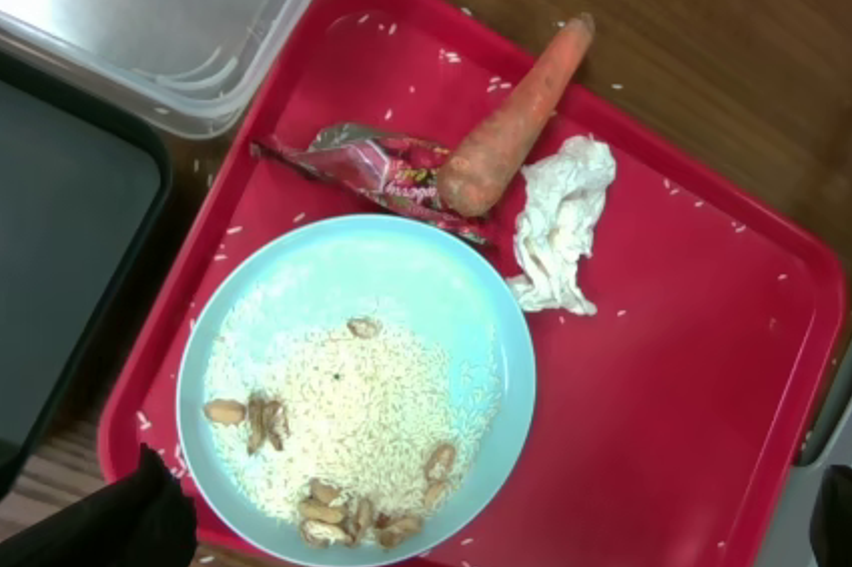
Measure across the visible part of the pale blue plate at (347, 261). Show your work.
Real size ≈ 18.4 cm
Opposite edges: (177, 391), (534, 391)
Size in pixels = 534 - 177 = 357 px
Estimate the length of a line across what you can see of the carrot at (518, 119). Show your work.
Real size ≈ 13.0 cm
Opposite edges: (453, 207), (592, 21)
Size in pixels = √((592 - 453)² + (207 - 21)²) = 232 px
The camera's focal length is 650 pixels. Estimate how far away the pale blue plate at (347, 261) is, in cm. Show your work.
Distance from the camera = focal length × real size / size in pixels = 650 × 18.4 / 357 = 33.5 cm
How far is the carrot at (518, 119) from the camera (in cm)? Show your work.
Distance from the camera = focal length × real size / size in pixels = 650 × 13.0 / 232 = 36.4 cm
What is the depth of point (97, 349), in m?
0.309
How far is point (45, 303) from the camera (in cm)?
29.9
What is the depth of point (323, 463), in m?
0.338
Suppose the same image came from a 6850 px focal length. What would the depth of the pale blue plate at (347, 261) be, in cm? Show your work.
Distance from the camera = focal length × real size / size in pixels = 6850 × 18.4 / 357 = 353.1 cm
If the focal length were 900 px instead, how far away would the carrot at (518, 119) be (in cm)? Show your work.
Distance from the camera = focal length × real size / size in pixels = 900 × 13.0 / 232 = 50.4 cm
